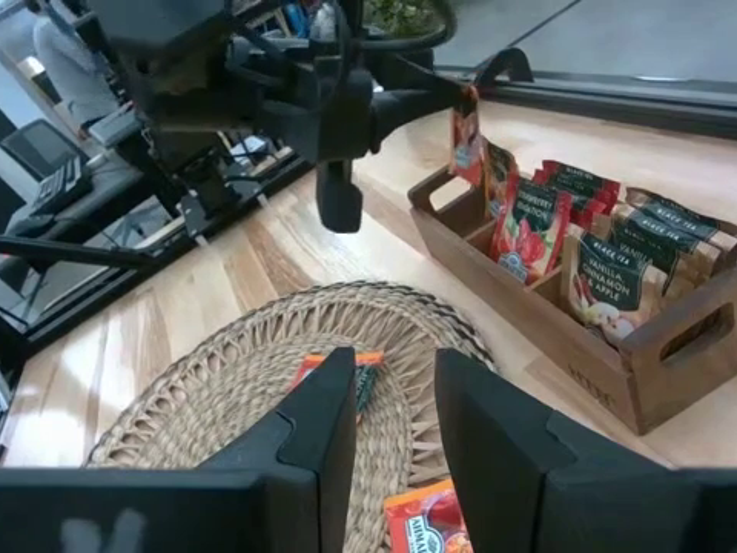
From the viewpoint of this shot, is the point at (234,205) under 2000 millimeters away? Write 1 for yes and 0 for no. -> 1
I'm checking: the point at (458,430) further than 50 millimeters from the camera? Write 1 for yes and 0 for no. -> 1
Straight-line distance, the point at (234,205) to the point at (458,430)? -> 675 millimeters
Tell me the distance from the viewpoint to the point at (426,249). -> 456 millimeters
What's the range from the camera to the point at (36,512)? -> 36 millimeters
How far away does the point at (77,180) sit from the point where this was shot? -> 1074 millimeters
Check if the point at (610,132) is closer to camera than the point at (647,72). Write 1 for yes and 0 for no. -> 1
